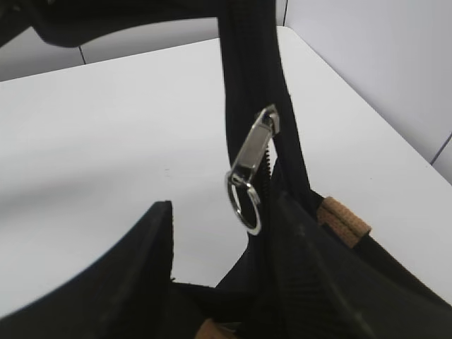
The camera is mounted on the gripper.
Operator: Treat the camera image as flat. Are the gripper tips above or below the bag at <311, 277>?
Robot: In the camera image, the gripper tips are above the bag at <311, 277>.
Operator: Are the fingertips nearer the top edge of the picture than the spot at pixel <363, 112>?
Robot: No.
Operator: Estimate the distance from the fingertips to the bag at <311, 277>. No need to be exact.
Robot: About 5 centimeters from the bag at <311, 277>.
